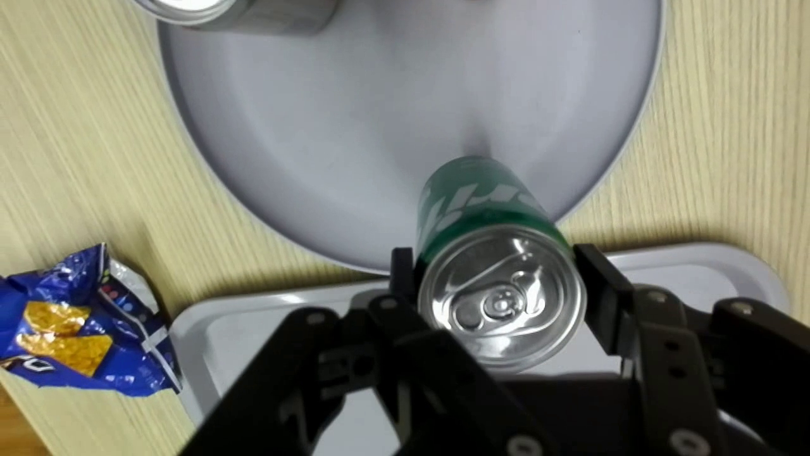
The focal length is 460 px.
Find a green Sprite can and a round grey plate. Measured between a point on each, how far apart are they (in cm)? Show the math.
Green Sprite can: pixel (502, 290), depth: about 14.7 cm
Round grey plate: pixel (327, 116), depth: about 27.2 cm
Offset across the image: about 11.5 cm
Depth offset = 27.2 - 14.7 = 12.5 cm
Straight-line distance = sqrt(offset across the image^2 + depth offset^2) = sqrt(11.5^2 + 12.5^2) = 17.0 cm
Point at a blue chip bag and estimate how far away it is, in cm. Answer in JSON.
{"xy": [85, 341], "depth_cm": 28.9}
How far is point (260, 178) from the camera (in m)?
0.286
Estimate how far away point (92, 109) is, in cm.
28.7
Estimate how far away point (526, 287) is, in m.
0.147
